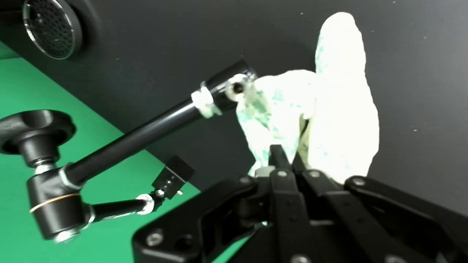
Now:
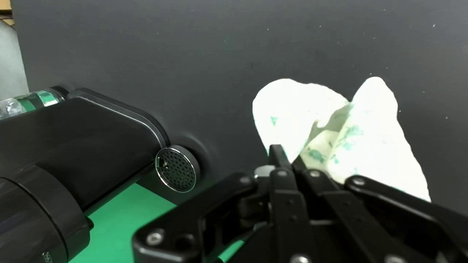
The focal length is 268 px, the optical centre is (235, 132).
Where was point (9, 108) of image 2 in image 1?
out of view
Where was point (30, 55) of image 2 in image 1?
out of view
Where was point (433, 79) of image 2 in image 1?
out of view
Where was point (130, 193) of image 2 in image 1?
[4, 67]
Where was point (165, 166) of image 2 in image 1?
[37, 19]
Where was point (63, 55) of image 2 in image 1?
out of view
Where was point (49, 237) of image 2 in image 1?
out of view
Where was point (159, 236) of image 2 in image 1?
on the gripper
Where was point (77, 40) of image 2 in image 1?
out of view
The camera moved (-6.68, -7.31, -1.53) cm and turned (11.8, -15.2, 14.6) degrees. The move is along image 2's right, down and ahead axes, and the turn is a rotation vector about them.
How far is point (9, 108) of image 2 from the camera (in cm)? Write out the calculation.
Same point in image 1: out of view, so can't triangulate
Depth: about 52.6 cm
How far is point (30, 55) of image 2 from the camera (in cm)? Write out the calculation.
Same point in image 1: out of view, so can't triangulate
Depth: about 59.2 cm
